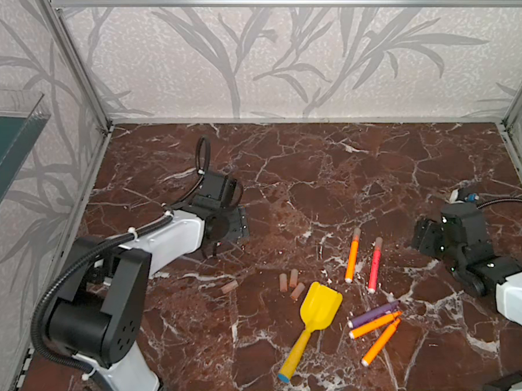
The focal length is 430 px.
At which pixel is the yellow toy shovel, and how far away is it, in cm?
(320, 307), 88.2 cm
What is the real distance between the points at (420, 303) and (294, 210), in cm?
35.2
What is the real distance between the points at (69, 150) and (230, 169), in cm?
41.9
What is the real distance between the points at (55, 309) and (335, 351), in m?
0.54
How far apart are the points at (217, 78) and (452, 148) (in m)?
0.68
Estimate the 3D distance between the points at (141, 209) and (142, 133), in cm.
26.7
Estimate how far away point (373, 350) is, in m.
0.83
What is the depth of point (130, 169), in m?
1.13
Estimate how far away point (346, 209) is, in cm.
105.0
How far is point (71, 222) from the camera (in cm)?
107.8
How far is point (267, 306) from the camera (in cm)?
89.4
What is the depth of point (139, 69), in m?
1.14
